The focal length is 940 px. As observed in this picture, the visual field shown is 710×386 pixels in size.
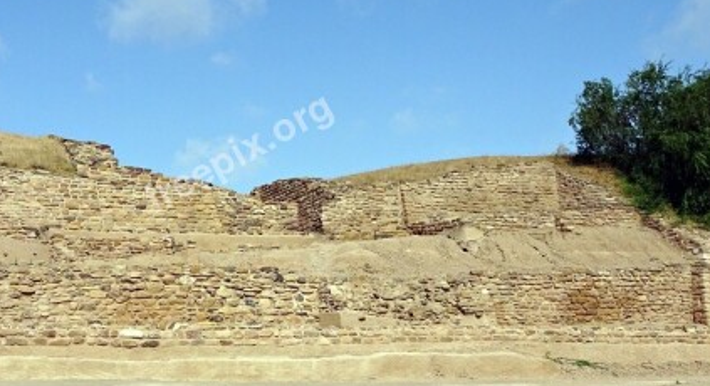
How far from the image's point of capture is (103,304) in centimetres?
1674

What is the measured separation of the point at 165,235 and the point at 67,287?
10.8 meters

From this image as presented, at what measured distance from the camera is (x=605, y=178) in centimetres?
3800

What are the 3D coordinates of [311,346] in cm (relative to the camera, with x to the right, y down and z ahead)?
(-80, 281, 1716)

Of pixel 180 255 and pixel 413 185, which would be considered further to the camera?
pixel 413 185

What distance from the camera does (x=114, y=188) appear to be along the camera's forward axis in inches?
1151

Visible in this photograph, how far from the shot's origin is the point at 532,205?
3527cm

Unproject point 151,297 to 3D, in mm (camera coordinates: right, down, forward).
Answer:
(-3773, 1951, 17218)

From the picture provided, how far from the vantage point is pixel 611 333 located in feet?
69.0

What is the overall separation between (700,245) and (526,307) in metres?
12.7

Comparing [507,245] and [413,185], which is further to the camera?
[413,185]

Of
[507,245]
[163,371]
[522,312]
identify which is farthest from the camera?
[507,245]

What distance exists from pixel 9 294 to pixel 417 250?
13301 mm

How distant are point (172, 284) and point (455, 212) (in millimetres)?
18521

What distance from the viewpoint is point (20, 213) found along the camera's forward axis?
89.2 ft

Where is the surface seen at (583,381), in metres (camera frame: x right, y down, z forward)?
(4.02, 3.35, 16.98)

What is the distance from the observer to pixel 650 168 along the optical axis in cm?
3719

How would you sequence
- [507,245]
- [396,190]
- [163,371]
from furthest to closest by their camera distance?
1. [396,190]
2. [507,245]
3. [163,371]

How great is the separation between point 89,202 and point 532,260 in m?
13.4

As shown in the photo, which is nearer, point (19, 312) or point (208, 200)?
point (19, 312)

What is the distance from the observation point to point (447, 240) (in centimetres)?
2804

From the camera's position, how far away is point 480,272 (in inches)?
861

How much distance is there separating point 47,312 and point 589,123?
28.6m
